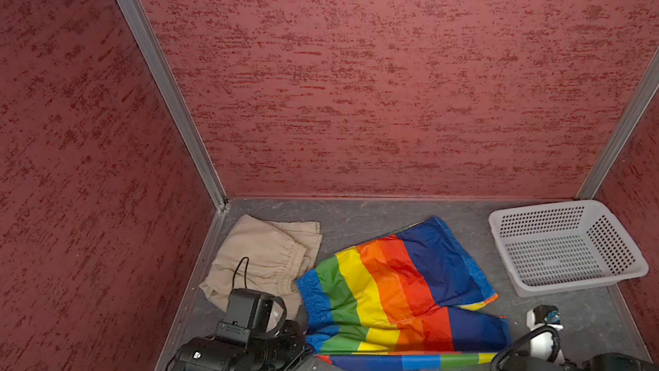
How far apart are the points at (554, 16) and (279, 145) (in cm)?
77.0
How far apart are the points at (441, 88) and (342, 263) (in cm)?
52.5
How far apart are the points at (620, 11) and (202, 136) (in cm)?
109.9
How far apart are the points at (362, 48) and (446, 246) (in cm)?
56.4
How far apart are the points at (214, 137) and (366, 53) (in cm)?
51.1
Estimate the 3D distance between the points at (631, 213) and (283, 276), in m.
0.96
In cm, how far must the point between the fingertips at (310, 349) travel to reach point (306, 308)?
22.0
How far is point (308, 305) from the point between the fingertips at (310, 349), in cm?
22.6
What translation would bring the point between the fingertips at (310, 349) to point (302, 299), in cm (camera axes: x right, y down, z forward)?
-6.6, -5.9, 23.3
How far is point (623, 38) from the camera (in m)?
0.89
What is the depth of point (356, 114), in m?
1.02
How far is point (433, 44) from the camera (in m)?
0.88
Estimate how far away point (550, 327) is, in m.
0.57
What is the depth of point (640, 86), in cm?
96.0
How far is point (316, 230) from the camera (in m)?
1.15
